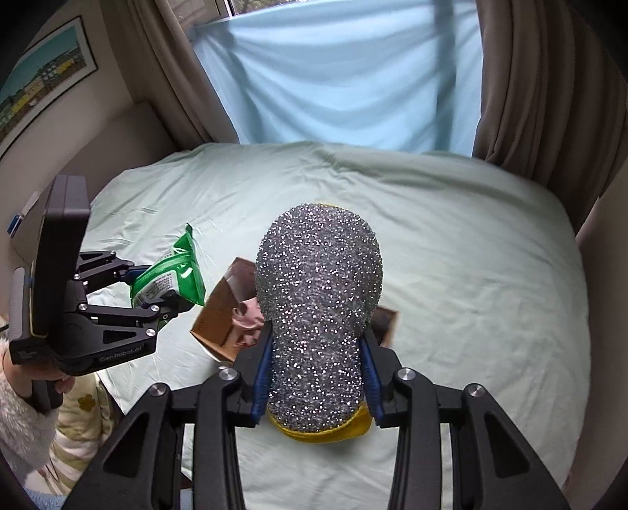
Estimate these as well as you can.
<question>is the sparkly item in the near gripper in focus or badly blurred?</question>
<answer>It's reasonably sharp, with the individual sparkles visible.</answer>
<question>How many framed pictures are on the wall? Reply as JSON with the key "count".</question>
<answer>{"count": 1}</answer>
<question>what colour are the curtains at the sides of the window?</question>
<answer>The curtains are greyish brown.</answer>
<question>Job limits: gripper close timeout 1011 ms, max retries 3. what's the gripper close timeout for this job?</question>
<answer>The gripper close timeout is 1011 ms.</answer>
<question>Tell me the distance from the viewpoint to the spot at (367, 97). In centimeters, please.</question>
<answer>The depth is 76.7 cm.</answer>
